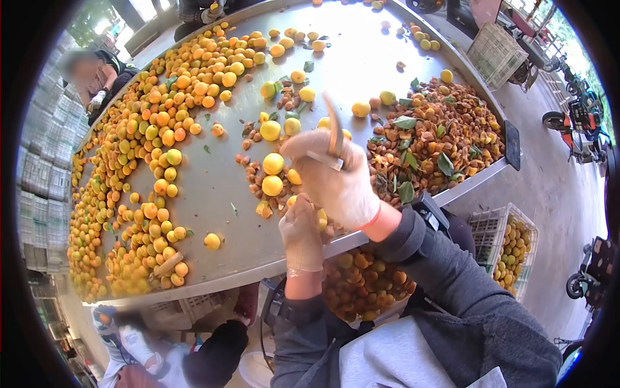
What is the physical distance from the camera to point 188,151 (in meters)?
0.475

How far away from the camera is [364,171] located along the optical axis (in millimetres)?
206

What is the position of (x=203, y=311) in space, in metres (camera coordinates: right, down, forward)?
(-0.473, 0.473, 0.606)

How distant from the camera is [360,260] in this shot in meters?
0.563

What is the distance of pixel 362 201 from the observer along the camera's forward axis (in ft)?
0.673

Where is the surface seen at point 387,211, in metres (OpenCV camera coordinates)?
(0.083, 0.019, 0.232)

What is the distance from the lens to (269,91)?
454mm

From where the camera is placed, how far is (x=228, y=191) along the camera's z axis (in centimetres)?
44.0

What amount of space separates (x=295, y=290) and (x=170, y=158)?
467 millimetres

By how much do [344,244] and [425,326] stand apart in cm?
20.7

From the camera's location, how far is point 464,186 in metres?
0.365

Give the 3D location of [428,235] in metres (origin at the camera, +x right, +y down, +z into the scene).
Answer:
(0.156, 0.055, 0.247)

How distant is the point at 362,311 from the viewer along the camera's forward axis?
52.3cm

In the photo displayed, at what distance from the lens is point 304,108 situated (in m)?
0.476

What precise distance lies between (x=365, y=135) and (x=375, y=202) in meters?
0.314

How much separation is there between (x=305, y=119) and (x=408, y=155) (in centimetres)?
26.7
